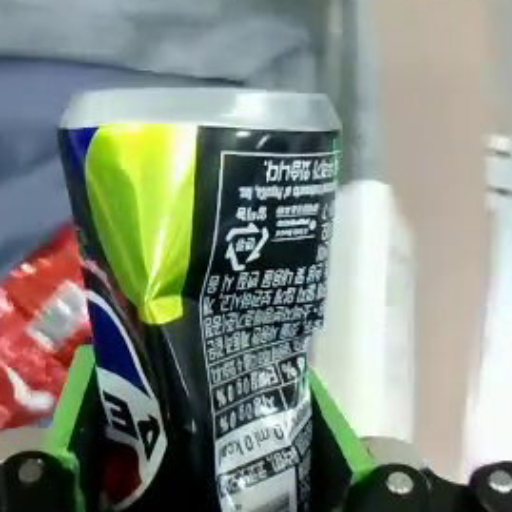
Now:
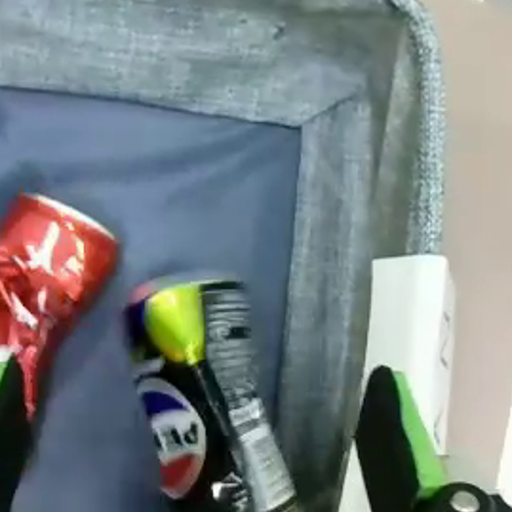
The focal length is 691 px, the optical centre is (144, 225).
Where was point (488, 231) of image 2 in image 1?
[443, 181]
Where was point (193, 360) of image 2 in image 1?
moved
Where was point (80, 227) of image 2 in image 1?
moved
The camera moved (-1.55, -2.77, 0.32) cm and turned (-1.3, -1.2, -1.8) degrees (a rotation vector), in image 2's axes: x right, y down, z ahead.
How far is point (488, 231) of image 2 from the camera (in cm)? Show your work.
Match in image 1: (443, 181)
Lens distortion: too large to triangulate
Depth by eye ≈ 32.3 cm
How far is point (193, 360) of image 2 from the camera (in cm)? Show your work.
Match in image 1: it moved, so can't triangulate
Depth by eye ≈ 25.8 cm
